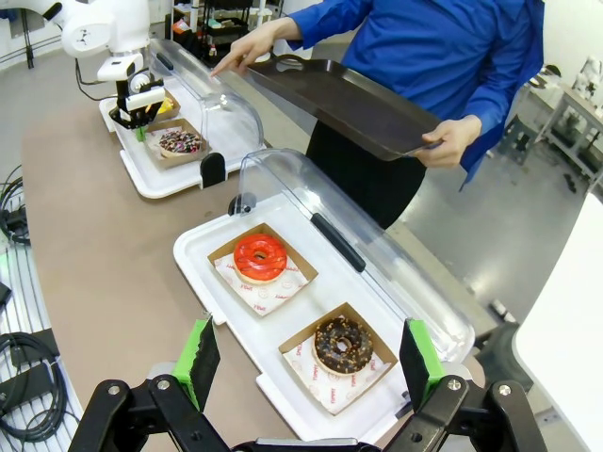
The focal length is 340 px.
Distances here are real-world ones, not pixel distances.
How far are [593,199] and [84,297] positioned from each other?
1.771m

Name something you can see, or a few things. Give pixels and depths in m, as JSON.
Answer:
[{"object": "red donut", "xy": [259, 255], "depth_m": 0.569}, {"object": "black tray", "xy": [349, 99], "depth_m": 0.651}, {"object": "dark chocolate donut", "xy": [343, 345], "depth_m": 0.498}]

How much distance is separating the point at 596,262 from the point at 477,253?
4.036 feet

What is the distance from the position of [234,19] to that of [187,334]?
10.295 ft

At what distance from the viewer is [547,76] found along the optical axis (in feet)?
8.045

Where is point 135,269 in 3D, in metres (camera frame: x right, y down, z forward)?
(-0.288, 0.064, 0.541)

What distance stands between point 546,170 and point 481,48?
136.03 inches

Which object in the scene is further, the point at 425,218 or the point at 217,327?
the point at 425,218

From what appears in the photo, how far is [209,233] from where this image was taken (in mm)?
592

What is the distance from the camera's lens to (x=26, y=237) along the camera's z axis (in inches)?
25.93

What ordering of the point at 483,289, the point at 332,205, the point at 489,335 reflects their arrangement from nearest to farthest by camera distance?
the point at 332,205 < the point at 489,335 < the point at 483,289

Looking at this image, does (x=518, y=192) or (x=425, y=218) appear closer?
(x=425, y=218)

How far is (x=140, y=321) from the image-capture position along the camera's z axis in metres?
0.488

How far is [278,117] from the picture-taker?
8.159ft

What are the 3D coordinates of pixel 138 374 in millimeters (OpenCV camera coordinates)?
(-241, 209, 436)

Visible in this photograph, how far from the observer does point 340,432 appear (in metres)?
0.428

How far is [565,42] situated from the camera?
3280 mm

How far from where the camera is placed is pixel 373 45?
0.682 m
